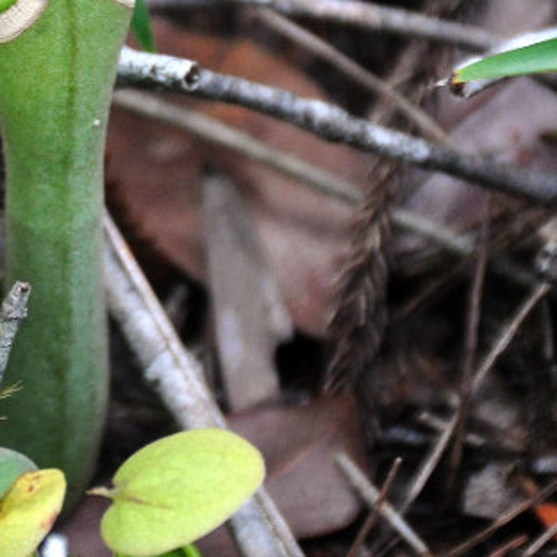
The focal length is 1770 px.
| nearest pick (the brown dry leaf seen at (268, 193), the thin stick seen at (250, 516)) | thin stick |
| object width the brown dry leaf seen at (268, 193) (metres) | 0.054 |
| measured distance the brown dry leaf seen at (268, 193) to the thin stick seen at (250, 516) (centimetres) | 11.2 |
